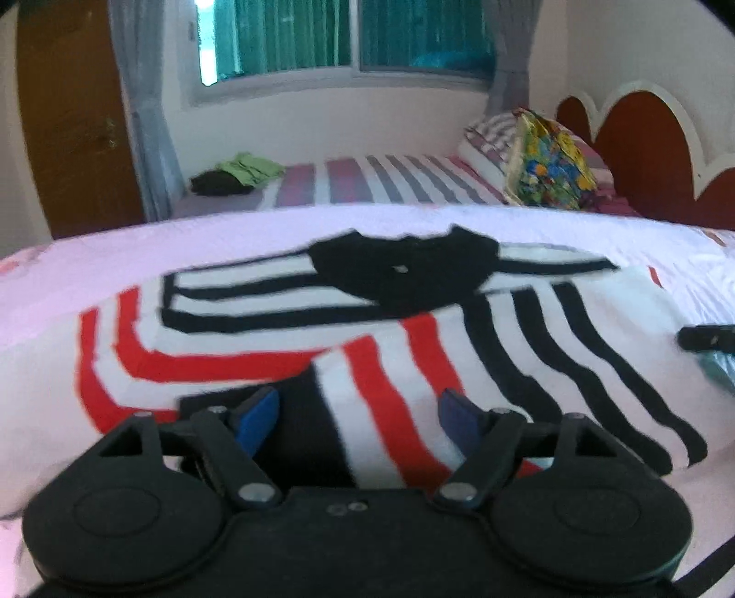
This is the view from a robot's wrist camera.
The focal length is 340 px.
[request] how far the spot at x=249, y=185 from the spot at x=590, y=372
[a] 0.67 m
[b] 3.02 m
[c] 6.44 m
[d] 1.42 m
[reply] [d]
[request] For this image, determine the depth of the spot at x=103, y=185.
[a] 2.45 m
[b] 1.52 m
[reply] [b]
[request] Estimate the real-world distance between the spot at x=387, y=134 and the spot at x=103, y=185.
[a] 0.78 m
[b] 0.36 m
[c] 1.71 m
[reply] [c]
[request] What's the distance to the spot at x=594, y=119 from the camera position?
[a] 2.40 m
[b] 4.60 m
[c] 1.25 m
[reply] [c]
